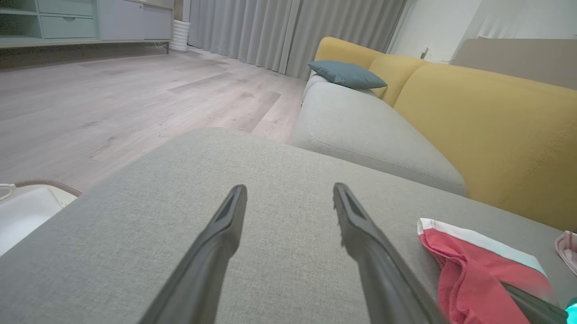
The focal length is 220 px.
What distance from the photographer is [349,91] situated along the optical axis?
1393mm

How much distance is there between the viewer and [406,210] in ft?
1.16

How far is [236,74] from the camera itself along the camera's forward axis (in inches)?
105.10

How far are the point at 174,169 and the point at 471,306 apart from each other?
14.87 inches

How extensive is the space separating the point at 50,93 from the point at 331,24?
11.036 feet

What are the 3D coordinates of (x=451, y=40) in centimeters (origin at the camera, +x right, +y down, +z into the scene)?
(125.7, -101.5, 164.2)

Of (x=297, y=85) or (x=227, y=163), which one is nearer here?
(x=227, y=163)

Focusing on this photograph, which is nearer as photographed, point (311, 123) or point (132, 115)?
point (311, 123)

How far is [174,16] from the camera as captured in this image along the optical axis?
2.53 metres

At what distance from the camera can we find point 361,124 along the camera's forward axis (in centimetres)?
77.9

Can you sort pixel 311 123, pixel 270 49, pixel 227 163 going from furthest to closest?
pixel 270 49 > pixel 311 123 > pixel 227 163

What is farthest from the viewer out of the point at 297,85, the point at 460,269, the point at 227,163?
the point at 297,85

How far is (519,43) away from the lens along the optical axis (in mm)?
1036

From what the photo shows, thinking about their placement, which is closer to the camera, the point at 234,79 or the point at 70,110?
the point at 70,110

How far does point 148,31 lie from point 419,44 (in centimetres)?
277.8

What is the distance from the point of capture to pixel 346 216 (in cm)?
8.5

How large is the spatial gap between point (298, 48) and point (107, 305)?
3887mm

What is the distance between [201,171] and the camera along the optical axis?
32.3 centimetres

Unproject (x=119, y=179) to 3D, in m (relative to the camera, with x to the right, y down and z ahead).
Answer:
(-0.224, 0.010, 0.286)

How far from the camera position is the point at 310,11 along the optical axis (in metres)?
3.18

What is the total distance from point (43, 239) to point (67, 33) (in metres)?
2.12

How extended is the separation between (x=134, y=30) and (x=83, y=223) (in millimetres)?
2618

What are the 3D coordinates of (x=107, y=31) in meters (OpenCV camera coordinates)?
(-1.515, -1.177, 1.756)
